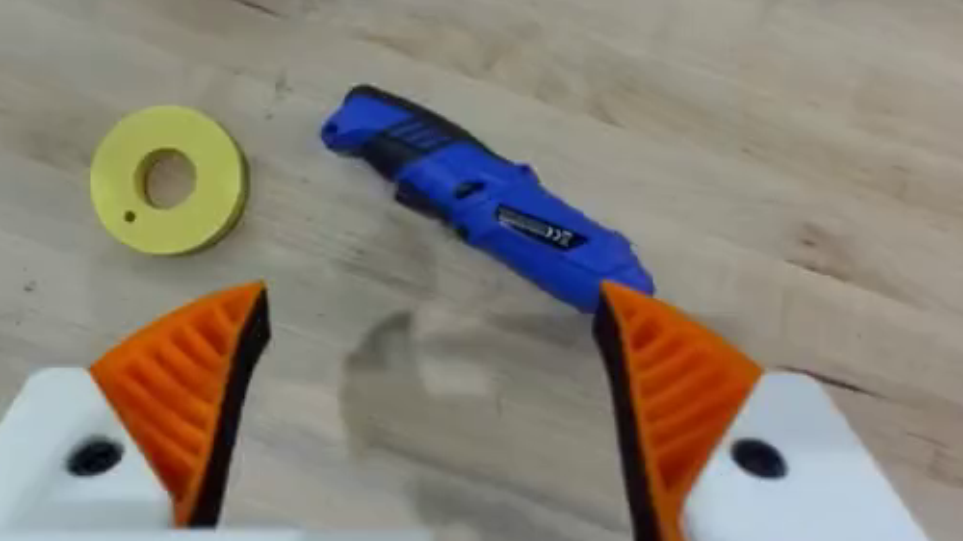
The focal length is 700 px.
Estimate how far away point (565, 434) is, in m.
0.414
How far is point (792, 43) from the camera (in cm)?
44.3
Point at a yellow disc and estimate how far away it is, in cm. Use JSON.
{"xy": [182, 228], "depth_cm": 41.3}
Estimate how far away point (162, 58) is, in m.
0.442
